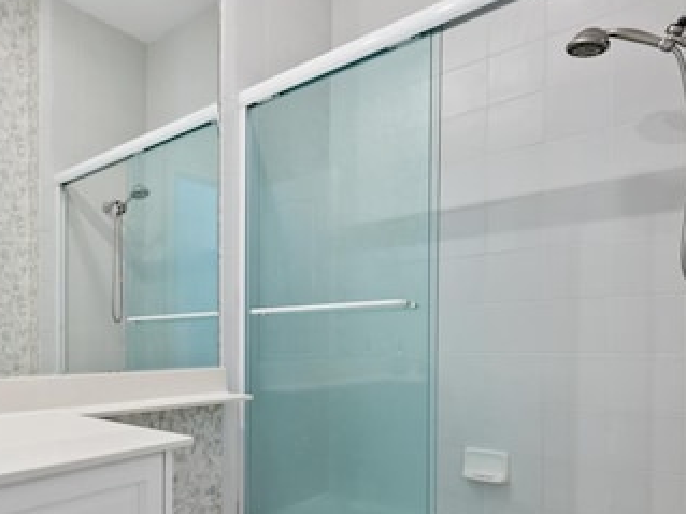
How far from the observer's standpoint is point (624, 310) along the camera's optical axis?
6.21 ft

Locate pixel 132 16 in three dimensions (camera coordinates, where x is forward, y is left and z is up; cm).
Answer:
(165, 63, 71)

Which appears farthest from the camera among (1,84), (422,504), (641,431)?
(641,431)

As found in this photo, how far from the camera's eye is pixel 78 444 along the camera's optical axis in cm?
85

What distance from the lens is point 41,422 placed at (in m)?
1.05

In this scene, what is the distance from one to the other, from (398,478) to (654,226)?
3.37 ft

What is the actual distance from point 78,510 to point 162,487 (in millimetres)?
177

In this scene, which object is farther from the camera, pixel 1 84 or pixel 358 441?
pixel 358 441

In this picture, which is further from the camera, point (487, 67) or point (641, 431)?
point (487, 67)

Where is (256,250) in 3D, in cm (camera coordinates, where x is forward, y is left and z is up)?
(189, 30, 2)

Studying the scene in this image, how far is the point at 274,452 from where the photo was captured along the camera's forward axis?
70.6 inches

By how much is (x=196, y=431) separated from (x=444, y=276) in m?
1.05

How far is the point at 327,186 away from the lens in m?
1.83

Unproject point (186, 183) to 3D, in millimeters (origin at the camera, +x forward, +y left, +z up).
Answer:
(1758, 508, 230)

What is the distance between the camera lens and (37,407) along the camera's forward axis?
3.89 feet

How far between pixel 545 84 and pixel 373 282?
2.91 ft

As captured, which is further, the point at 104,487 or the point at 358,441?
the point at 358,441

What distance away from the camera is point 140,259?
5.15ft

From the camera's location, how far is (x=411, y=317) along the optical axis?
162 cm

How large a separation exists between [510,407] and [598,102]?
3.20 feet

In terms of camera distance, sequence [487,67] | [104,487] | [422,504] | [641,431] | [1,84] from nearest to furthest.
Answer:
[104,487]
[1,84]
[422,504]
[641,431]
[487,67]

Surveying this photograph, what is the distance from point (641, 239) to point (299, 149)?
103cm

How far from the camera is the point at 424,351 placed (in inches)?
62.3
